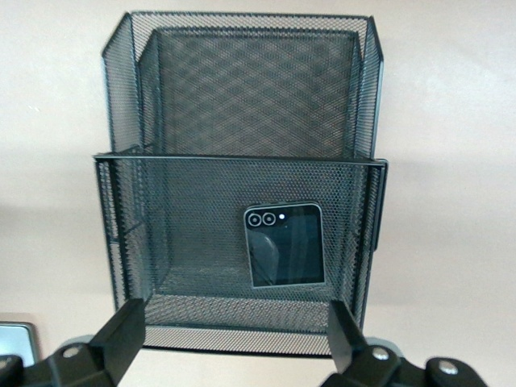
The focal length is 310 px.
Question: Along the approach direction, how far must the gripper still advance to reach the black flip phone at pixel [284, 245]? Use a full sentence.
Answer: The along-axis distance from the fingertips to the black flip phone at pixel [284, 245] works out to 12.8 centimeters.

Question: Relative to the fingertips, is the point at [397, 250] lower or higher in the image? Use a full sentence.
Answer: The point at [397, 250] is higher in the image.

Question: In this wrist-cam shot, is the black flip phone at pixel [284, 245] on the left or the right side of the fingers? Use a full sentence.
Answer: To grasp the black flip phone at pixel [284, 245], the jaws have to slide right.

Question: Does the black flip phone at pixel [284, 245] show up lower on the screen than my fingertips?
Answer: No.

